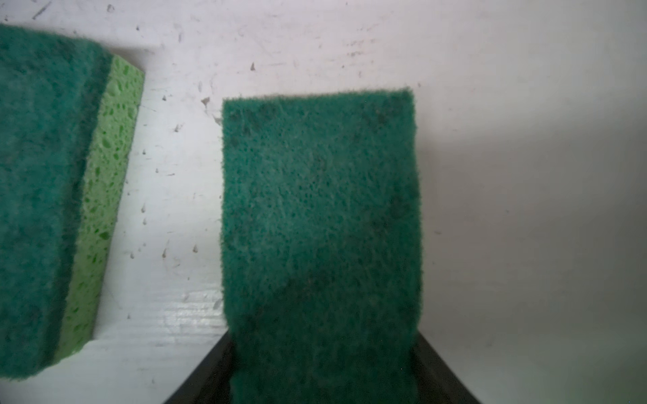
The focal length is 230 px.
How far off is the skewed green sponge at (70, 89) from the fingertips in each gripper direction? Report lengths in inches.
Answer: 3.5 inches left, 3.3 inches up, 1.1 inches forward.
